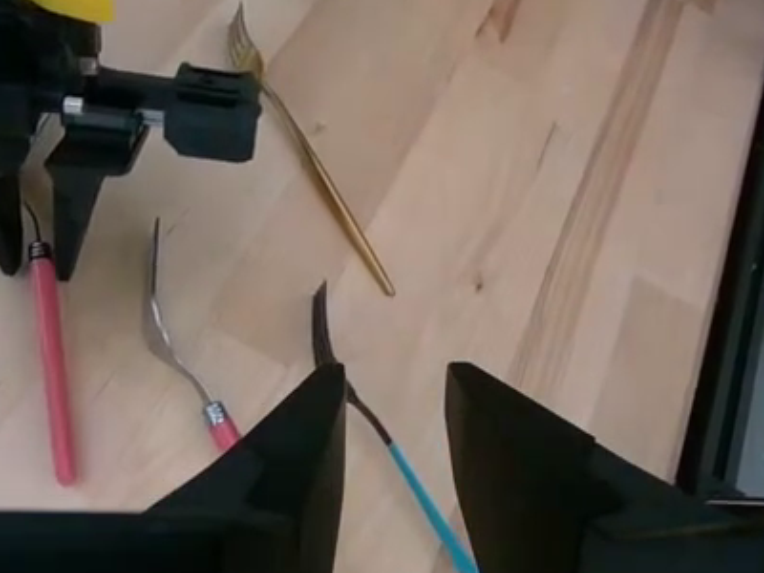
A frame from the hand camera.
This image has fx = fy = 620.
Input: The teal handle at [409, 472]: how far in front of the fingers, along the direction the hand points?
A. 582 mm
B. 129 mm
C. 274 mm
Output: B
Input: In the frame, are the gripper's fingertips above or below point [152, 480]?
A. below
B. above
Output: B
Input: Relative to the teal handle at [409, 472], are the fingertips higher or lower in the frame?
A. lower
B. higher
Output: B
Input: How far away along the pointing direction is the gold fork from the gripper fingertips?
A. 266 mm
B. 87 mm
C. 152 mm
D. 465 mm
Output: A
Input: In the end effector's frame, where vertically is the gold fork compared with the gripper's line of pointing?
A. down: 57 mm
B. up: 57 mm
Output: B
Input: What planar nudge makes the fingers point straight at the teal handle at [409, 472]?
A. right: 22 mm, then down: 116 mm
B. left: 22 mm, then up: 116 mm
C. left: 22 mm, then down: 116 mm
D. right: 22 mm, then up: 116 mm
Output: A
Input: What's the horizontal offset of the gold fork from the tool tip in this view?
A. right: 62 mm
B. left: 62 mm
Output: B
